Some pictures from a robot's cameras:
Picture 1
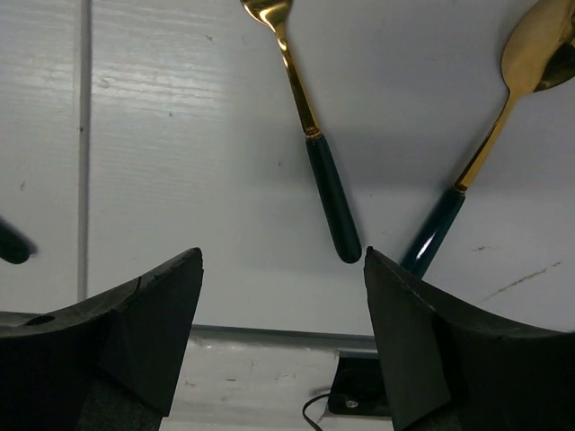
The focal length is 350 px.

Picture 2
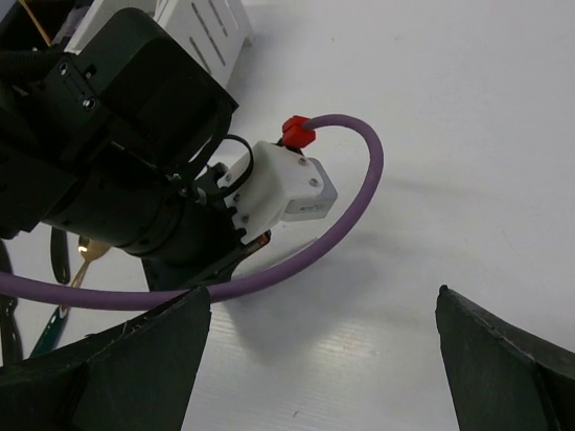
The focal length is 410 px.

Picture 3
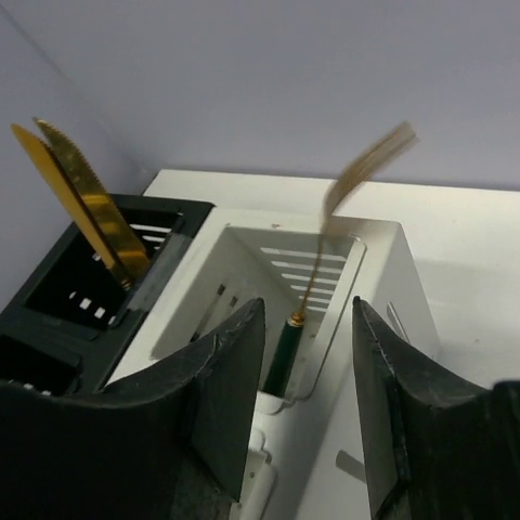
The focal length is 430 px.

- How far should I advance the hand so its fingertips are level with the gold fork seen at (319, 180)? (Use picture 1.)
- approx. 5.2 cm
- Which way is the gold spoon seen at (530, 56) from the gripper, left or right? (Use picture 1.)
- right
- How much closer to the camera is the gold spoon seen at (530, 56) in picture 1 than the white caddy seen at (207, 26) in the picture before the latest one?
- 29.5 cm
